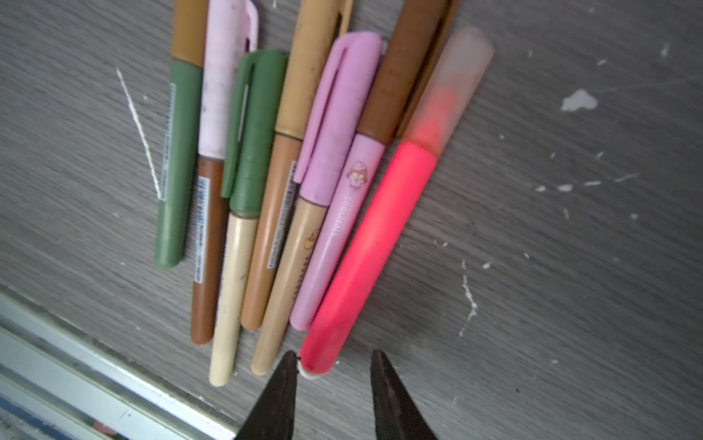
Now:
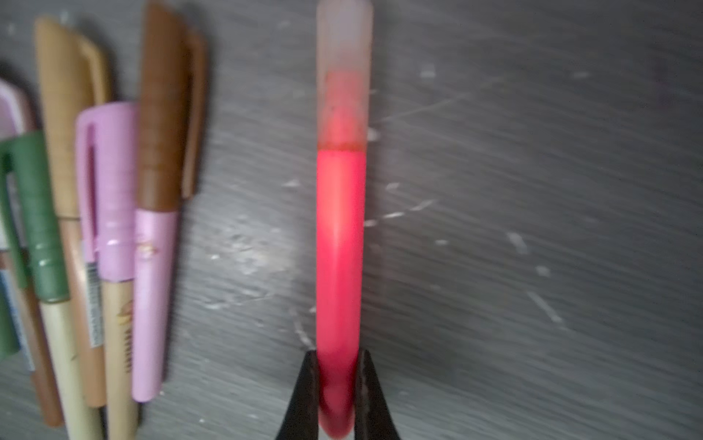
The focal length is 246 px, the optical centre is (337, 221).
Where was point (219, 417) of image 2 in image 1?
[357, 360]
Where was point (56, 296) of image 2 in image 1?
[248, 211]
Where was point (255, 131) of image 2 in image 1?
[475, 84]
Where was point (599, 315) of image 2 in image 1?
out of view
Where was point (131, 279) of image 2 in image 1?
[328, 207]
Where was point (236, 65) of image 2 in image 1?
[475, 18]
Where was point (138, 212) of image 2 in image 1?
[359, 138]
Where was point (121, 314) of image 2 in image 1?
[309, 238]
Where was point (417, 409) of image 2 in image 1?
[564, 379]
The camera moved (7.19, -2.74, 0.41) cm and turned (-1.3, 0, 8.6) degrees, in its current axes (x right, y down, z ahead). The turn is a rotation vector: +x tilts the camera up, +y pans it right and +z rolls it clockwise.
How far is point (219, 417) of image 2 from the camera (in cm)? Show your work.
Same point in image 1: (357, 360)
Lens distortion: small, but non-square pixels can throw off triangulation
Estimated depth ~ 11.2 cm
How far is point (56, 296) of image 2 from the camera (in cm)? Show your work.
Same point in image 1: (248, 211)
Lens distortion: small
With the camera's turn undone = (248, 211) rotated by (1.3, 0, -8.6) degrees = (247, 219)
Shift in x = 247 - 56 = 191 px
Pixels from centre = 247 - 337 = -90 px
Depth = (focal length * move right - pixels from centre * move ahead) / shift = (246 * 7.19 - (-90) * 0.41) / 191 = (1768.74 - (-36.9)) / 191 = 1805.64 / 191 = 9.5 cm
